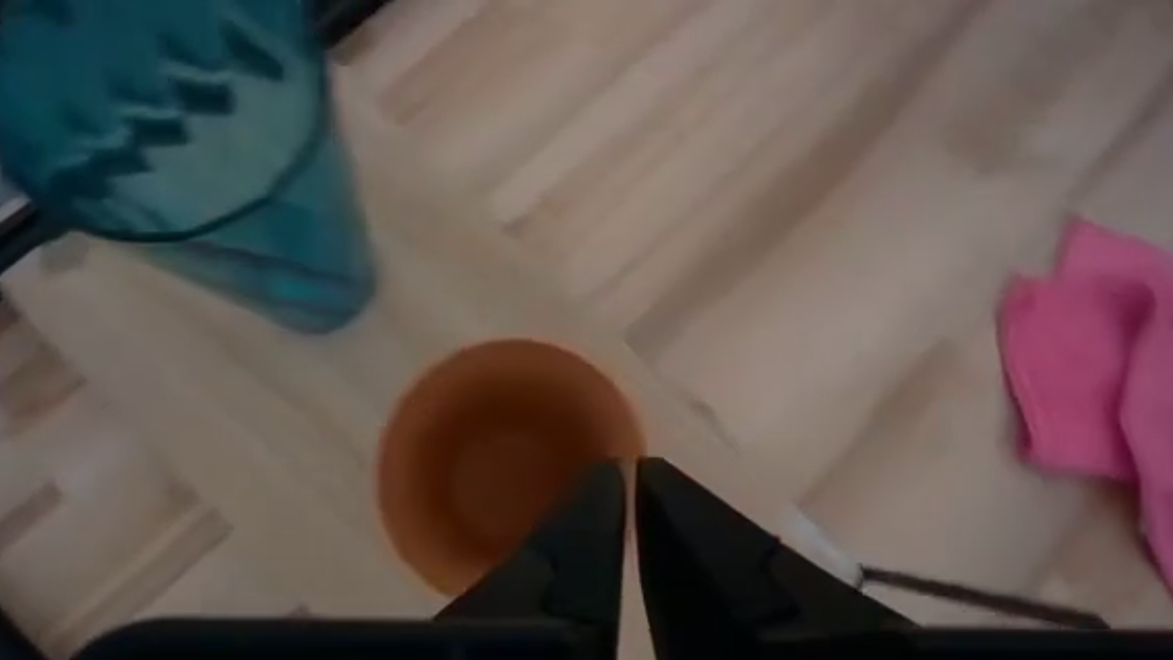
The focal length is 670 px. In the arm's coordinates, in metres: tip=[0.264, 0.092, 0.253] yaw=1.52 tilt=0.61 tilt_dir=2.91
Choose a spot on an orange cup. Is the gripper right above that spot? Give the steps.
Orange cup: pixel (512, 416)
Going straight down, the gripper lands at: (530, 534)
Offset right in the picture ≈ -0.016 m
Offset up in the picture ≈ 0.032 m
Picture right, in the arm's axes = (cos(yaw), sin(yaw)) = (cos(1.52), sin(1.52)) = (0.051, 0.999)
Picture up, in the arm's axes = (-sin(yaw), cos(yaw)) = (-0.999, 0.051)
Move = offset right × picture right + offset up × picture up = -0.016 × (0.051, 0.999) + 0.032 × (-0.999, 0.051) = (-0.033, -0.014) m
Goal = tip + move = (0.264, 0.092) + (-0.033, -0.014) = (0.231, 0.078) m
Length of the move = √((-0.033)² + (-0.014)²) = 0.036 m
Lined up (within 0.02 m)? 0.036 ≥ 0.02, so no
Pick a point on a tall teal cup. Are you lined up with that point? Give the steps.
Tall teal cup: pixel (154, 104)
Going straight down, the gripper lands at: (530, 534)
Offset right in the picture ≈ -0.135 m
Offset up in the picture ≈ 0.131 m
Picture right, in the arm's axes = (cos(yaw), sin(yaw)) = (cos(1.52), sin(1.52)) = (0.051, 0.999)
Picture up, in the arm's axes = (-sin(yaw), cos(yaw)) = (-0.999, 0.051)
Move = offset right × picture right + offset up × picture up = -0.135 × (0.051, 0.999) + 0.131 × (-0.999, 0.051) = (-0.138, -0.128) m
Goal = tip + move = (0.264, 0.092) + (-0.138, -0.128) = (0.126, -0.036) m
Length of the move = √((-0.138)² + (-0.128)²) = 0.188 m
Lined up (within 0.02 m)? 0.188 ≥ 0.02, so no
